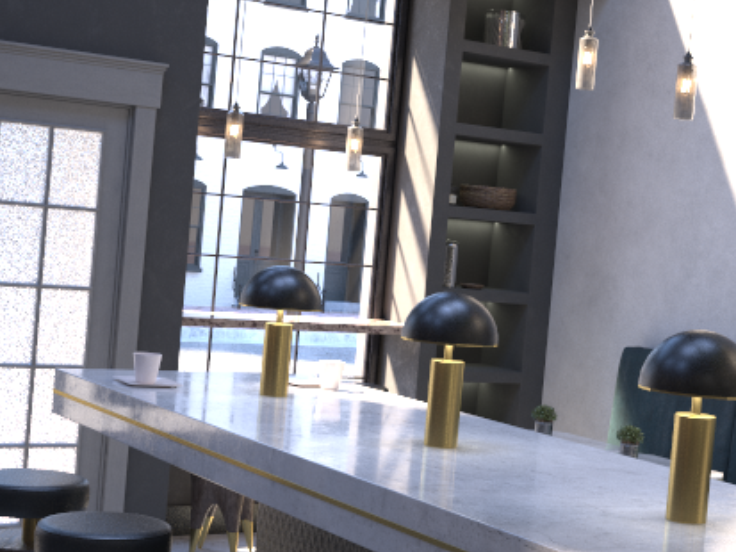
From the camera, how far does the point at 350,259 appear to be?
27.3 feet

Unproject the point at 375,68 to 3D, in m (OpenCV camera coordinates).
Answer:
(0.04, -1.08, 8.30)

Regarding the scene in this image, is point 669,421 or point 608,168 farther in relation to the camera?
point 608,168

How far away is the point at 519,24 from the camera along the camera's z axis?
8.37m

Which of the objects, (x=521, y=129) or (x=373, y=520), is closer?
(x=373, y=520)

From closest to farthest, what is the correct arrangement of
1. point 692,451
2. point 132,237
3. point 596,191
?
point 692,451 < point 132,237 < point 596,191

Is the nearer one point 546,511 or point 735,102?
point 546,511

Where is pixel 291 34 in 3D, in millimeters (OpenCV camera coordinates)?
(-379, -1215, 8048)

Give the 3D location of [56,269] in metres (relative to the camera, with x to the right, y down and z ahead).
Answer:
(-1.29, -0.03, 6.76)

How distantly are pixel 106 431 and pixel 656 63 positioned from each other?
12.8 feet

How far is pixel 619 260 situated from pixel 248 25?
7.20 ft

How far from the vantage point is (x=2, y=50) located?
21.4 feet

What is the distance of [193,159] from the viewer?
7.02 meters

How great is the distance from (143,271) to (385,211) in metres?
1.79

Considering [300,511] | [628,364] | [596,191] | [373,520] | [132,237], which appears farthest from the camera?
[596,191]

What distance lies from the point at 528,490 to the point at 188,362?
4.45 meters

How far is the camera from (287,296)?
500cm

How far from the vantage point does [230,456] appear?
4.24 m

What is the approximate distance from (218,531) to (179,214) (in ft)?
6.07

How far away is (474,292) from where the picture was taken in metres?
8.22

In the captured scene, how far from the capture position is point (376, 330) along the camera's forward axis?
26.1ft

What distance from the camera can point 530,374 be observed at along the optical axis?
8439mm

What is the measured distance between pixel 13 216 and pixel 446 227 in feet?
7.68
